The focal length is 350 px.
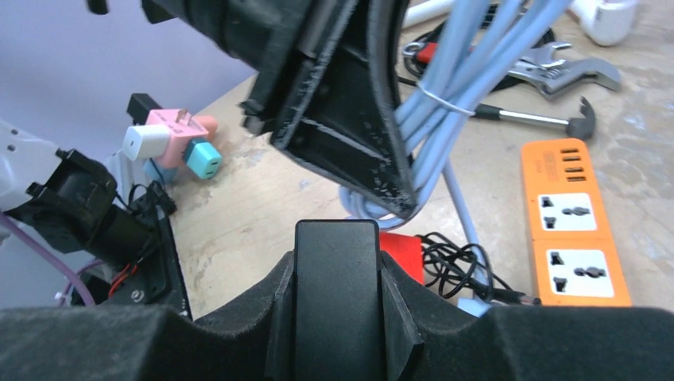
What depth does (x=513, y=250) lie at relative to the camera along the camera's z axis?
286 mm

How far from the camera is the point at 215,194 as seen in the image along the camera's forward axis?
1.565 ft

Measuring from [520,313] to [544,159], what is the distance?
299 mm

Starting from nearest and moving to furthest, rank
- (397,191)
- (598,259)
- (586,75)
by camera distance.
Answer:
(397,191) < (598,259) < (586,75)

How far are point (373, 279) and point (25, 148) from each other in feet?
1.238

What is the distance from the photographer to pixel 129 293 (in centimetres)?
40.4

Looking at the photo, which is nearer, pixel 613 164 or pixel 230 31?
pixel 230 31

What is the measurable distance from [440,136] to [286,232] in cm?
25.3

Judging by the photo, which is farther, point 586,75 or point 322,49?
point 586,75

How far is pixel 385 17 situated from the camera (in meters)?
0.153

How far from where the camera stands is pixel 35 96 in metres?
0.543

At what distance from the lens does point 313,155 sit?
7.30 inches

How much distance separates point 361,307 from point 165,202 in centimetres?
45.3

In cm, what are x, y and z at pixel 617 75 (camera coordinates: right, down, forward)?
(27.4, -12.0, 34.0)

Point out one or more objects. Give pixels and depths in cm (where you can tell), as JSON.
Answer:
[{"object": "thin black cable coil", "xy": [453, 267]}, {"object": "orange power strip", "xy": [567, 231], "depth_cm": 24.7}, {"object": "black rectangular plug", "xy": [335, 305], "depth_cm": 10.9}]

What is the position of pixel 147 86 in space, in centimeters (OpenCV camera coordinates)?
(-34.7, -19.4, 60.5)

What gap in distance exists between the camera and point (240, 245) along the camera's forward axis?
0.402 metres

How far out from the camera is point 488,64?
0.155 meters
